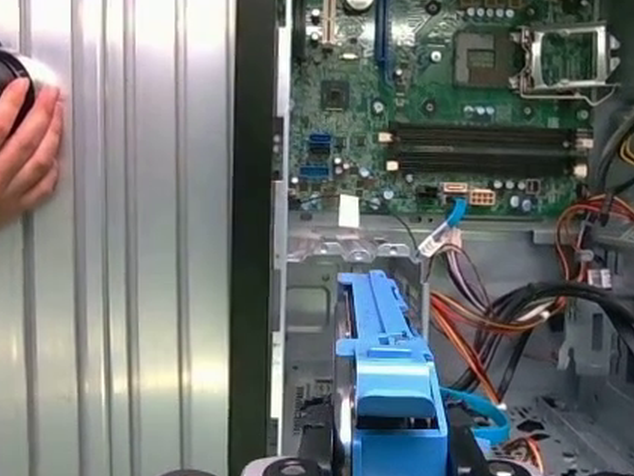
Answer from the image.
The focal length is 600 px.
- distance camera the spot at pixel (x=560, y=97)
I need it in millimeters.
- 435 mm
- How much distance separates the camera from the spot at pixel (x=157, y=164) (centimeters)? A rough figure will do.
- 47 cm
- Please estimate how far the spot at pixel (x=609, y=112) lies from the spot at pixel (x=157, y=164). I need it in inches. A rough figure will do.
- 14 in
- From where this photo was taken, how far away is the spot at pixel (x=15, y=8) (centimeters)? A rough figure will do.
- 46 cm
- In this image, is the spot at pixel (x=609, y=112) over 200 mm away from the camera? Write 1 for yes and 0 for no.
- 1
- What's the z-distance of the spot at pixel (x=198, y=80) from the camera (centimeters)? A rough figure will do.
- 46 cm
